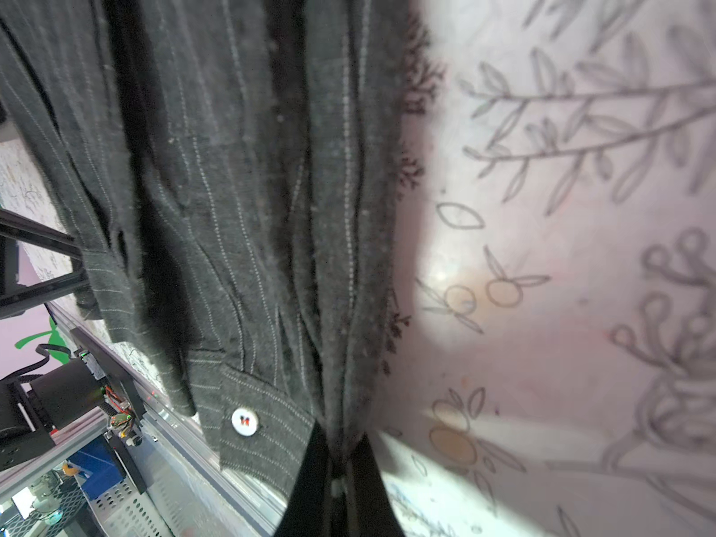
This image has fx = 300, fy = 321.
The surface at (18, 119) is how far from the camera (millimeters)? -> Approx. 126 mm
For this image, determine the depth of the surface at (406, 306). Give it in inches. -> Approx. 3 in
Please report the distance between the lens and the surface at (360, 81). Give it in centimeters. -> Approx. 6 cm
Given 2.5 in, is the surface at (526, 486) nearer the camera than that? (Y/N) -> N
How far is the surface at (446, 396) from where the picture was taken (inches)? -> Approx. 3 in
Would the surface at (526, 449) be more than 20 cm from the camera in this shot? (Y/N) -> N
